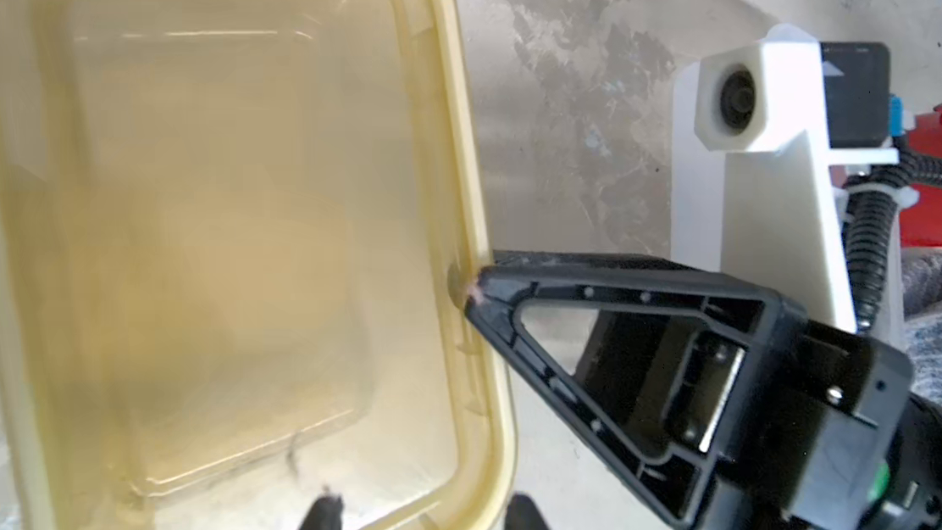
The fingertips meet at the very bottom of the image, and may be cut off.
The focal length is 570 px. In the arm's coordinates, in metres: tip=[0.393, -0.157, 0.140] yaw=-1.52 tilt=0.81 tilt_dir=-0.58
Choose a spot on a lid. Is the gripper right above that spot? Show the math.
Lid: pixel (207, 61)
Spot straight below the gripper: (243, 405)
Offset right in the image: about -0.018 m
Offset up in the image: about 0.110 m
Image right, in the arm's axes = (cos(yaw), sin(yaw)) = (cos(-1.52), sin(-1.52)) = (0.051, -0.999)
Image up, in the arm's axes = (-sin(yaw), cos(yaw)) = (0.999, 0.051)
Move = offset right * image right + offset up * image up = -0.018 * (0.051, -0.999) + 0.110 * (0.999, 0.051) = (0.109, 0.024) m
Goal = tip + move = (0.393, -0.157) + (0.109, 0.024) = (0.502, -0.133) m
Length of the move = sqrt(0.109^2 + 0.024^2) = 0.112 m
Lined up (within 0.02 m)? 0.112 >= 0.02, so no
